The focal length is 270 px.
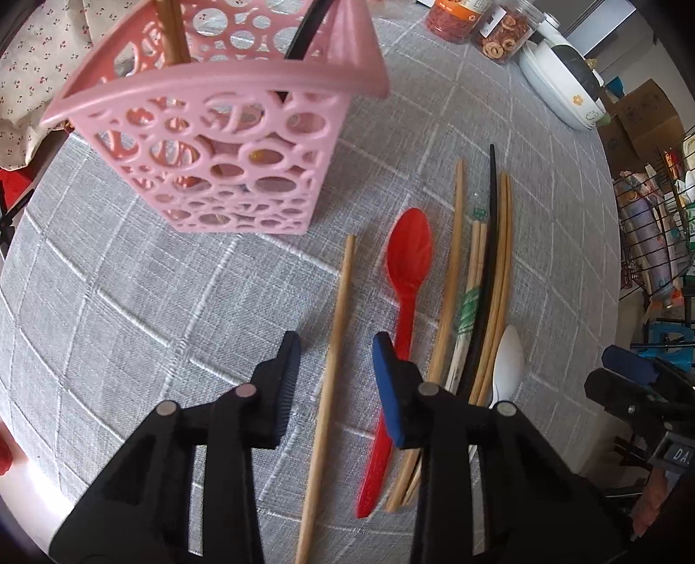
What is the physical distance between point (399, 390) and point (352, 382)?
52mm

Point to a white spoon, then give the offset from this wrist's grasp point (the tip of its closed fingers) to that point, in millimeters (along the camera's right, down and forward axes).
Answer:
[508, 364], offset (111, 24, 8)

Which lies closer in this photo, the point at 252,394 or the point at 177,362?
the point at 252,394

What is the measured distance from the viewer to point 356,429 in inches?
4.83

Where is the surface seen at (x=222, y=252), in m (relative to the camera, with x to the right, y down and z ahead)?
(-0.056, -0.010, 0.124)

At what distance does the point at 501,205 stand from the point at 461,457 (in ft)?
0.570

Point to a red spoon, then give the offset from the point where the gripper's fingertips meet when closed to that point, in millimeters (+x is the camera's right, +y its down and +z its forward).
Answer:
(408, 260), offset (39, -42, 8)

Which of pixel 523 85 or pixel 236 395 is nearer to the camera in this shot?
pixel 236 395

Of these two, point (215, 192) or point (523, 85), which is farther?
point (523, 85)

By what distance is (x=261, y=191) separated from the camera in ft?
0.283

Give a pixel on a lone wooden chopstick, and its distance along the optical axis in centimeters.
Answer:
(334, 347), 12.4 centimeters

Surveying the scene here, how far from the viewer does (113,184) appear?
0.115m

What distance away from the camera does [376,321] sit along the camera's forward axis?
0.441 feet

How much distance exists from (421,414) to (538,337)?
0.157 m

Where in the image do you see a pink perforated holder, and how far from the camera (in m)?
[226,152], 0.062 m

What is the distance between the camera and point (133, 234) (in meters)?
0.114

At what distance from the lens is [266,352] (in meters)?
0.121

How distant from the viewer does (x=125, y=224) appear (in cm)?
11.4

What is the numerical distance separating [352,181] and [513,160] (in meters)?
0.163

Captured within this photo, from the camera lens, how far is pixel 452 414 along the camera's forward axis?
0.211 feet

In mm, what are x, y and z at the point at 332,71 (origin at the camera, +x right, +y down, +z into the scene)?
(-1, -35, 37)
